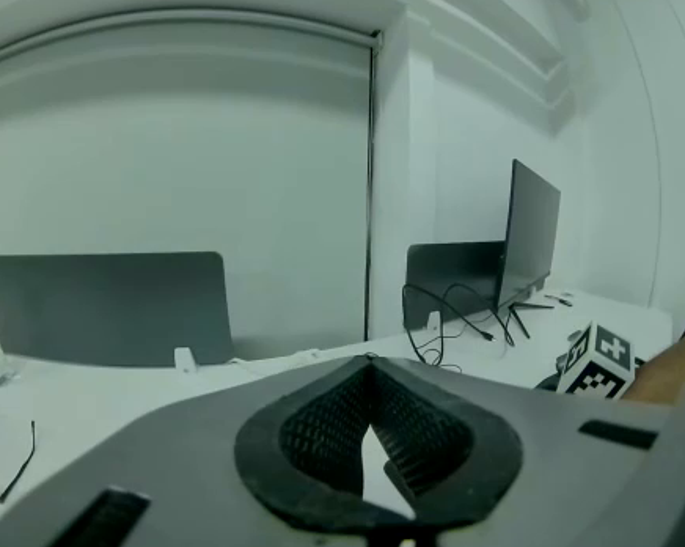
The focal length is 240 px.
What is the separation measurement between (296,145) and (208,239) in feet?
1.316

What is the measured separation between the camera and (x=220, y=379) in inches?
18.01

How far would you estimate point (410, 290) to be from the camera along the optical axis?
600 millimetres

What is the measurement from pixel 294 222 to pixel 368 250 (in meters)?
0.280

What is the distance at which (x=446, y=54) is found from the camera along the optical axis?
0.571 m

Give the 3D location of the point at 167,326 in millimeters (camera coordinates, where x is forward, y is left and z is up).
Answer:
(440, 361, -116)

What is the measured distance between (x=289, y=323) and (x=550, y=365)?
30.07 inches

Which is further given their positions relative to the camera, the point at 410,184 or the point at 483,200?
the point at 483,200

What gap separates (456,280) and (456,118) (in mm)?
553

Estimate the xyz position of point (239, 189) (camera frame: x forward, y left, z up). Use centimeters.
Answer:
(67.0, 31.8, 24.8)

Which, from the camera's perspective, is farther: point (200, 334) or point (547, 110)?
point (547, 110)

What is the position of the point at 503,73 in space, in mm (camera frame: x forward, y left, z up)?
(662, -687, 858)

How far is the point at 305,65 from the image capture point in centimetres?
62.1

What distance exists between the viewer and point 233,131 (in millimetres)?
619

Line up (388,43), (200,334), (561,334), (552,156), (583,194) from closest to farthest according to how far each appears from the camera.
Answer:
(200,334) → (561,334) → (388,43) → (583,194) → (552,156)

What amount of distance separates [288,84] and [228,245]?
1.832 feet

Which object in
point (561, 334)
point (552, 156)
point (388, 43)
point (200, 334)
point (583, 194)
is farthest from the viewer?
point (552, 156)

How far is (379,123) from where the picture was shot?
712 mm

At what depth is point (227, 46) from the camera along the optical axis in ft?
1.737

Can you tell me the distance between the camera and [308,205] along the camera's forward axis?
0.745 m

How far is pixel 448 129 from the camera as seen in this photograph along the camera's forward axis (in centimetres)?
64.2

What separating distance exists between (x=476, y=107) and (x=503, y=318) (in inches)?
30.34

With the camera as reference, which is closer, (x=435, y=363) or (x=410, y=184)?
(x=435, y=363)
